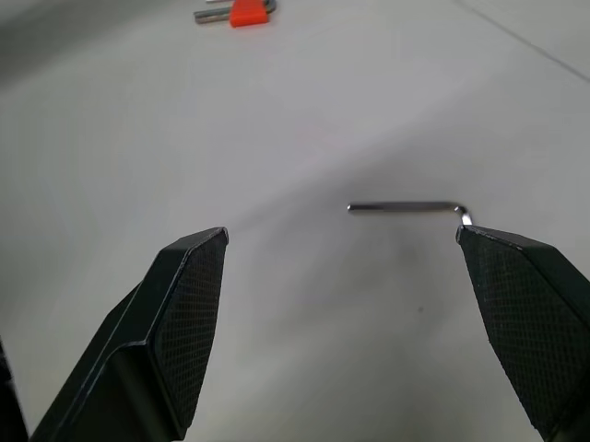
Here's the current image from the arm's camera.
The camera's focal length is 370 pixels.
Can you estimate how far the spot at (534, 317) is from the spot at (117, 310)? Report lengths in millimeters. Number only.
76
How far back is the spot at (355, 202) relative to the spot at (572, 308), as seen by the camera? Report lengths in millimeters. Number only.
148
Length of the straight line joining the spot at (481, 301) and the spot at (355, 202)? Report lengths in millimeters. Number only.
123
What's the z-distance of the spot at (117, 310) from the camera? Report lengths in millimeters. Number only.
62
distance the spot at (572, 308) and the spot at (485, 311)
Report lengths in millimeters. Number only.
29
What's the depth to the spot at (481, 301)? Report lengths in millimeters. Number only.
90
